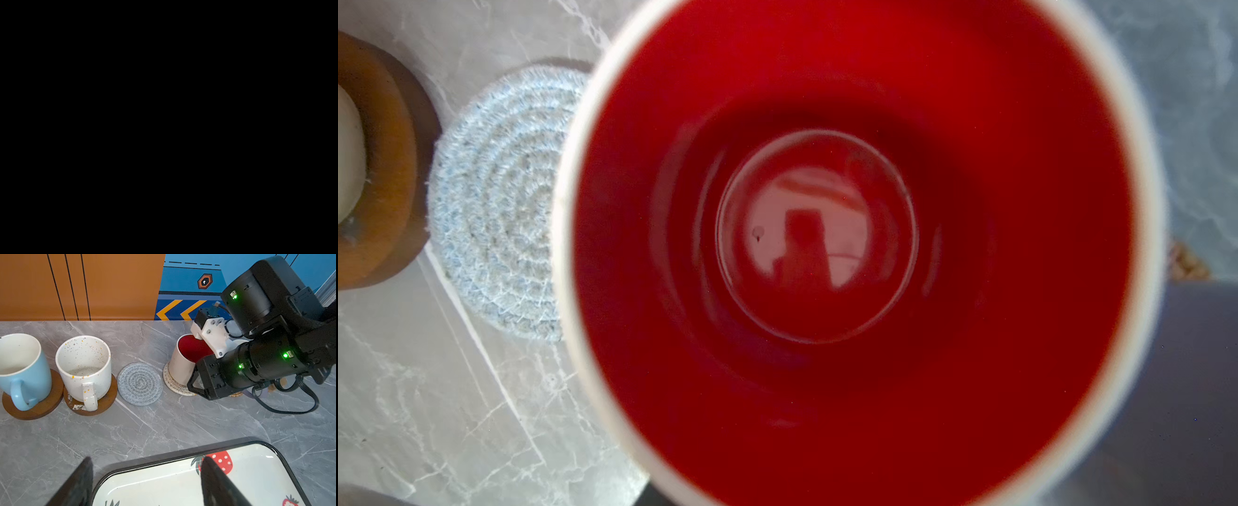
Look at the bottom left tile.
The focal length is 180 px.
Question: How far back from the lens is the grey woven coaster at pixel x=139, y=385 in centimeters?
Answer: 39.8

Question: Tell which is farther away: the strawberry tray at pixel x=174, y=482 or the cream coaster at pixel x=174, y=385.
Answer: cream coaster

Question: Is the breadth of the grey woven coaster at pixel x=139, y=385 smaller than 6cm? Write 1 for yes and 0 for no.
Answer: 0

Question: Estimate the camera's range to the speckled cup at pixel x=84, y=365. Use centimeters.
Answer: 37.2

